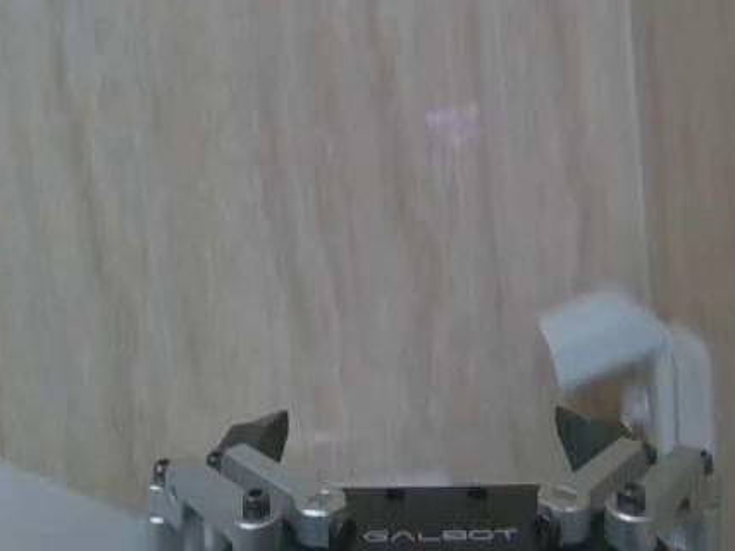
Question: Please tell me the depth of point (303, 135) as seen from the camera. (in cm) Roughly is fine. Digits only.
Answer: 69

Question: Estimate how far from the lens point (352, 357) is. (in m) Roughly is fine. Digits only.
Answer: 0.72

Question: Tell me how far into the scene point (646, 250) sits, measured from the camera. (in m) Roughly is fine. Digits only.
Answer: 0.65

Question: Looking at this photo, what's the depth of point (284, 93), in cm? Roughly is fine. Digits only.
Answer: 68

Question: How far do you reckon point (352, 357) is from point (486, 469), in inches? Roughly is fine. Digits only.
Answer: 8

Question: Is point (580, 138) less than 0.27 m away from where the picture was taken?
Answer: No.

